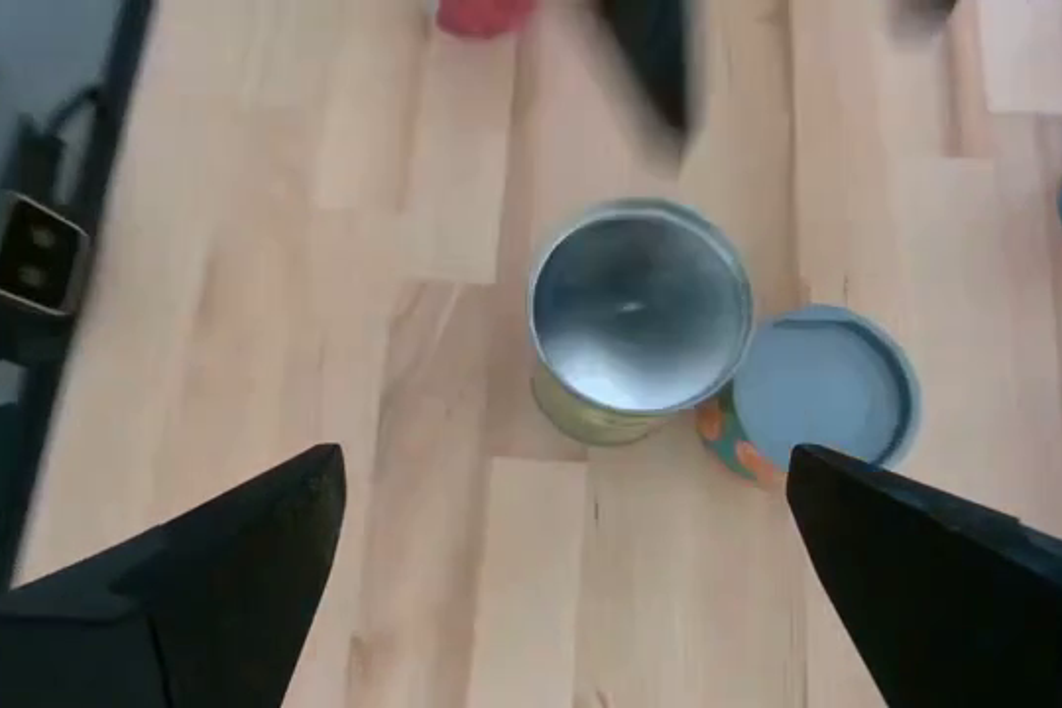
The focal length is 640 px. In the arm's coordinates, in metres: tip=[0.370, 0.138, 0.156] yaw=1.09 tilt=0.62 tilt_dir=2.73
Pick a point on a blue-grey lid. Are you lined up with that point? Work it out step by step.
Blue-grey lid: pixel (825, 390)
Going straight down, the gripper lands at: (561, 504)
Error right in the picture ≈ 0.094 m
Error up in the picture ≈ 0.038 m
Picture right, in the arm's axes = (cos(yaw), sin(yaw)) = (cos(1.09), sin(1.09)) = (0.462, 0.887)
Picture up, in the arm's axes = (-sin(yaw), cos(yaw)) = (-0.887, 0.462)
Move = error right * picture right + error up * picture up = 0.094 * (0.462, 0.887) + 0.038 * (-0.887, 0.462) = (0.010, 0.101) m
Target = tip + move = (0.370, 0.138) + (0.010, 0.101) = (0.380, 0.239) m
Distance to move = sqrt(0.010^2 + 0.101^2) = 0.101 m
Lined up (within 0.02 m)? 0.101 >= 0.02, so no
